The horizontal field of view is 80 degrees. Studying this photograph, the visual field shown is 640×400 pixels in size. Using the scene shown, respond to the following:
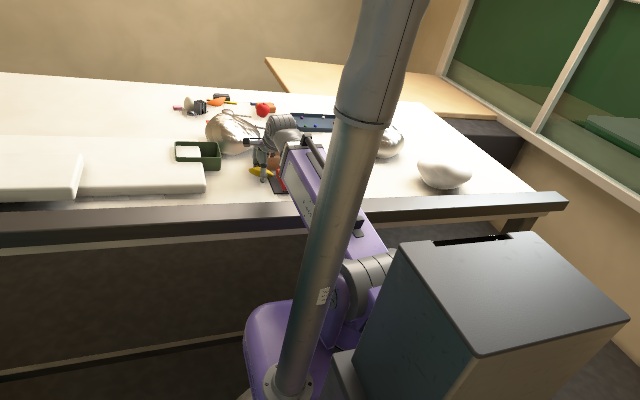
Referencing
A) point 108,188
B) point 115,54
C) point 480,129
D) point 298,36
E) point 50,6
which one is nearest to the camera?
point 108,188

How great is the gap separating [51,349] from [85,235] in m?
0.897

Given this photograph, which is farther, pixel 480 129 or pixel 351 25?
pixel 351 25

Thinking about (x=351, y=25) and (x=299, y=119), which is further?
(x=351, y=25)

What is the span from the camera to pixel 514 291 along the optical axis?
41.4 centimetres

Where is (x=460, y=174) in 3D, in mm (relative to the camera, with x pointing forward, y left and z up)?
(1307, -479, 87)

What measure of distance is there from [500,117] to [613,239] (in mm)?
971

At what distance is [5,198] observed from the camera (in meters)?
0.831

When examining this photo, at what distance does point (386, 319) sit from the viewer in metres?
0.473

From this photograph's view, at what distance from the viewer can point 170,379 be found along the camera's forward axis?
1.407 m

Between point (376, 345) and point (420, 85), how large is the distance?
2554 mm

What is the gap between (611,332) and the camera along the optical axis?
0.419 meters

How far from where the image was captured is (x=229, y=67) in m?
3.544

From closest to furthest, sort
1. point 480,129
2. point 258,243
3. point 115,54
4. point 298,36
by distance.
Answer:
point 258,243
point 480,129
point 115,54
point 298,36

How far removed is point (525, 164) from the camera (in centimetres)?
246.4

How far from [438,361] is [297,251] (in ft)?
5.715

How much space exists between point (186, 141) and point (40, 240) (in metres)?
0.499

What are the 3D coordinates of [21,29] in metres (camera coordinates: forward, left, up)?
(2.882, 2.246, 1.283)

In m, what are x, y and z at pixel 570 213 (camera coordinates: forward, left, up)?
(2.202, -1.440, -0.078)

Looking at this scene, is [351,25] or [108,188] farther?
[351,25]

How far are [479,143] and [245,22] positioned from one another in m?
2.280

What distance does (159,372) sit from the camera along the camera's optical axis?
1.420 m

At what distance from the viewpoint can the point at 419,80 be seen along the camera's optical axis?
2.862 meters
